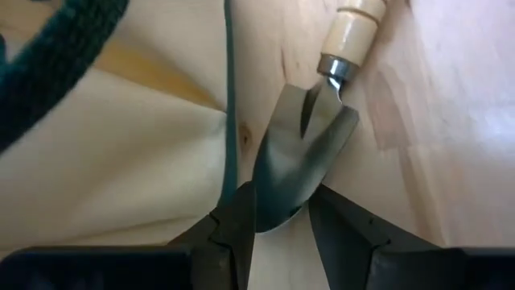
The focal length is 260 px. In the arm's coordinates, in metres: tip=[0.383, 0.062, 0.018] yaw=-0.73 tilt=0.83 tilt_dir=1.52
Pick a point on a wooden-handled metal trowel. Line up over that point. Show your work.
Wooden-handled metal trowel: pixel (310, 151)
Spot straight below the gripper: (283, 192)
Error right in the picture ≈ 0.015 m
Error up in the picture ≈ 0.015 m
Picture right, in the arm's axes = (cos(yaw), sin(yaw)) = (cos(-0.73), sin(-0.73)) = (0.745, -0.667)
Picture up, in the arm's axes = (-sin(yaw), cos(yaw)) = (0.667, 0.745)
Move = error right * picture right + error up * picture up = 0.015 * (0.745, -0.667) + 0.015 * (0.667, 0.745) = (0.021, 0.001) m
Target = tip + move = (0.383, 0.062) + (0.021, 0.001) = (0.404, 0.063) m
Distance to move = sqrt(0.021^2 + 0.001^2) = 0.021 m
Lined up to begin with (within 0.02 m)? 0.021 >= 0.02, so no
